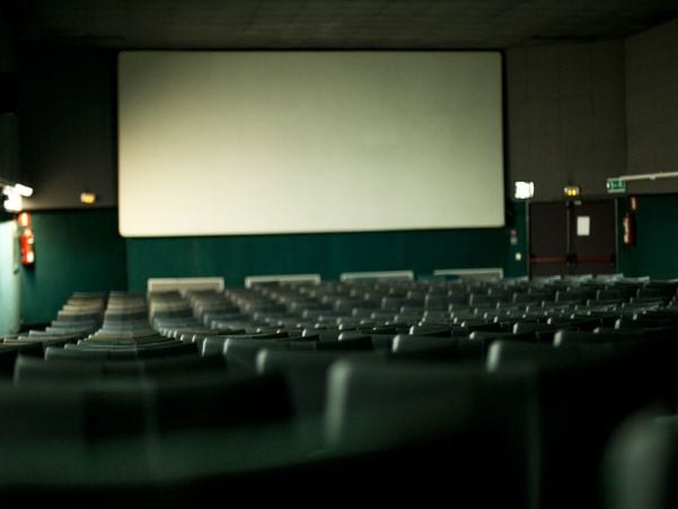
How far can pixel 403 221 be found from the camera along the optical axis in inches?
988

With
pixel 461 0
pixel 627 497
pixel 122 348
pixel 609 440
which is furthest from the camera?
pixel 461 0

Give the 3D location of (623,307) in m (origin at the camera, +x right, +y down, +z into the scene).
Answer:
(3.09, 0.58, 10.39)

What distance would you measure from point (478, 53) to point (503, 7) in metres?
4.64

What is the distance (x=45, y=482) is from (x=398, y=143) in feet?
79.4

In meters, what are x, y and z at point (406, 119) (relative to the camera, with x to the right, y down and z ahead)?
(1.77, -3.55, 25.08)

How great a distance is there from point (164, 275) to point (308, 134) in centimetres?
514

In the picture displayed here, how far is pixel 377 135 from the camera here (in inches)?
985

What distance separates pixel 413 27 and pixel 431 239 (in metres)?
5.68

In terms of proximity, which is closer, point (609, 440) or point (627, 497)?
point (627, 497)

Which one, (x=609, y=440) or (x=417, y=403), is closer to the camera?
(x=417, y=403)

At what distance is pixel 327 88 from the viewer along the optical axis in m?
24.7

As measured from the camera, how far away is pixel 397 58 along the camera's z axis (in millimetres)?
25055

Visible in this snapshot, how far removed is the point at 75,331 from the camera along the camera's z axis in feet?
33.7

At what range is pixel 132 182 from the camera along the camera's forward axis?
2384cm

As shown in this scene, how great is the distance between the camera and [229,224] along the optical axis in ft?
79.9

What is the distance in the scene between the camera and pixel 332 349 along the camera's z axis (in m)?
4.48

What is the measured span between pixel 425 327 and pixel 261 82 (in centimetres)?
1870

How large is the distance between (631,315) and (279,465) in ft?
23.1

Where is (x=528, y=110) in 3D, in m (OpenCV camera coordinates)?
(5.04, -3.84, 25.44)

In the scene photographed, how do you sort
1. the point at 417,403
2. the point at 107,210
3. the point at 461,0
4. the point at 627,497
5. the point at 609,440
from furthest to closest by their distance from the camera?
1. the point at 107,210
2. the point at 461,0
3. the point at 609,440
4. the point at 417,403
5. the point at 627,497

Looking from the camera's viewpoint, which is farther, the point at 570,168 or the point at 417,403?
the point at 570,168

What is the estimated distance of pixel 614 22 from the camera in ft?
74.1
